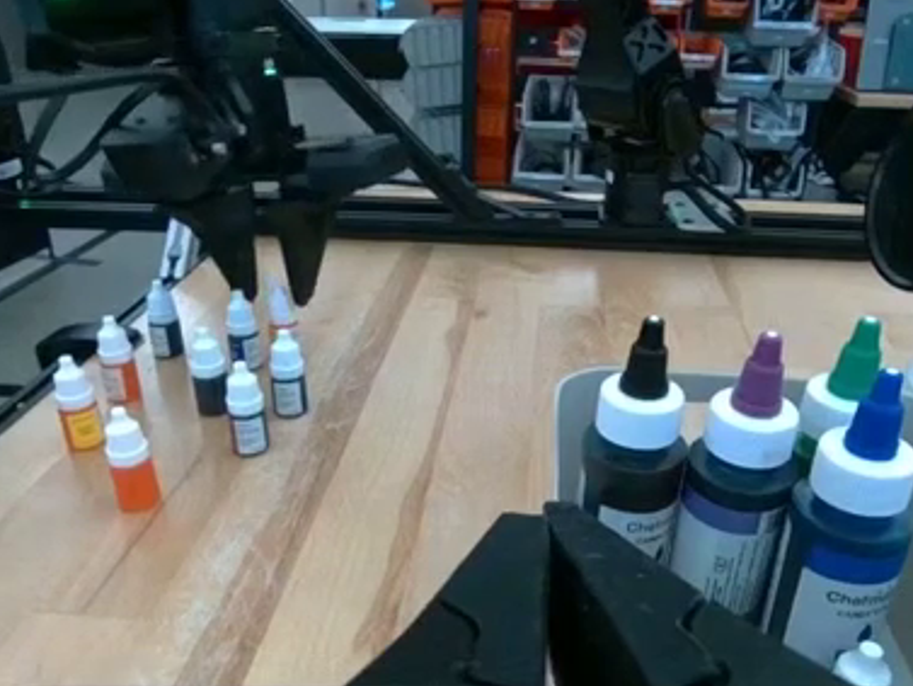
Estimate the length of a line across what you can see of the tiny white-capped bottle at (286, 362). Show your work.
Physical size ~ 4.7 cm
Edge pixels: (283, 330), (292, 417)
Apparent size = sqrt((292 - 283)**2 + (417 - 330)**2) = 87 px
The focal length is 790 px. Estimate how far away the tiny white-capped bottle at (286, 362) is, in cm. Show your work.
Distance from the camera = focal length * physical size / apparent size = 790 * 4.7 / 87 = 42.7 cm
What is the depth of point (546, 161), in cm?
230.4
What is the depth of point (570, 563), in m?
0.085
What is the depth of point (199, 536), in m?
0.341
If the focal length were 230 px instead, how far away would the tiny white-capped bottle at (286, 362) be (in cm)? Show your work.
Distance from the camera = focal length * physical size / apparent size = 230 * 4.7 / 87 = 12.4 cm
